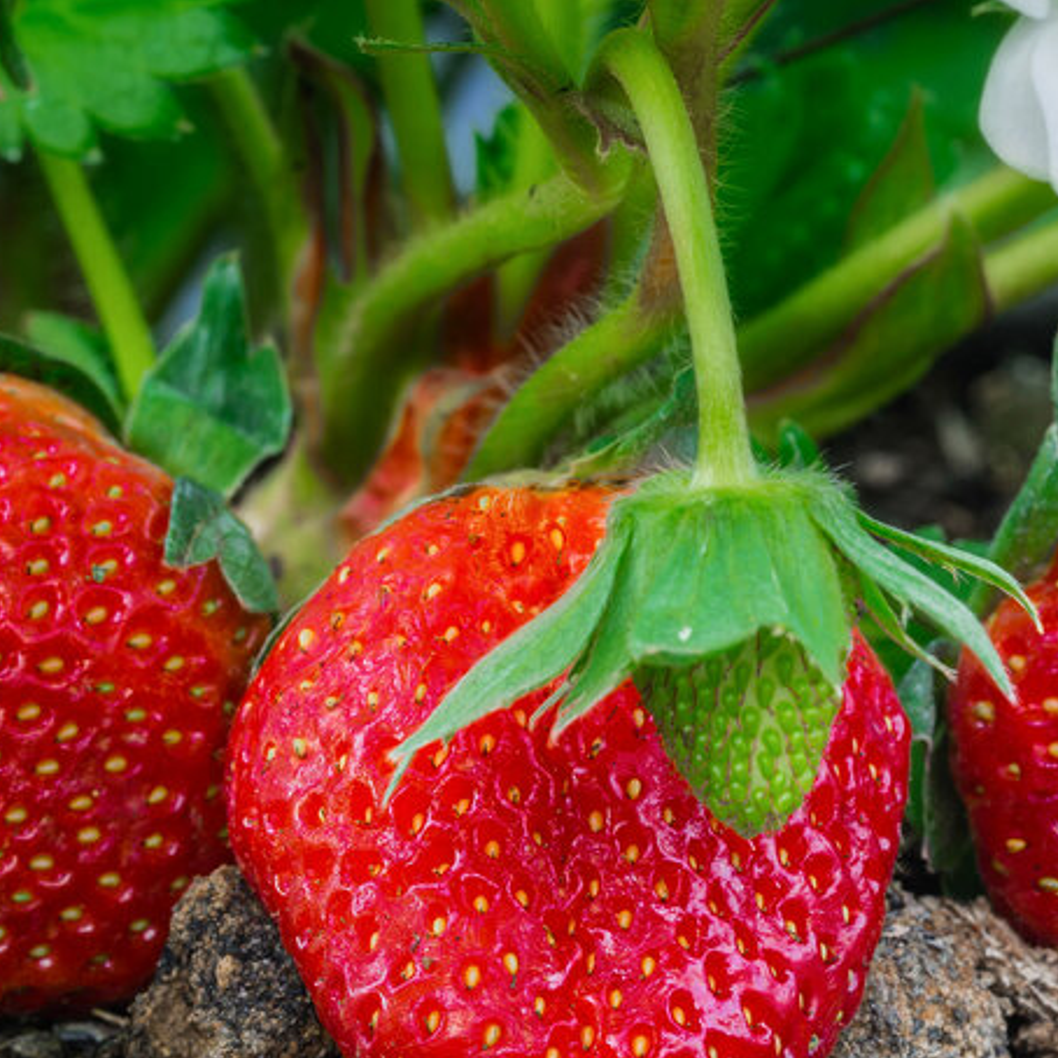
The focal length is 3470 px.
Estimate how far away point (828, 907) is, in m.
0.181
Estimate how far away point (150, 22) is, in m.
0.222
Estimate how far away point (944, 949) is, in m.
0.193
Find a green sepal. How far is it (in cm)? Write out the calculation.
Location: (721, 595)
Edge pixels: (395, 751), (977, 555)
Size in pixels = sqrt((977 - 395)^2 + (751 - 555)^2) = 614 px
Physical size ≈ 2.9 cm
Depth = focal length * physical size / size in pixels = 3470 * 2.9 / 614 = 16.4 cm
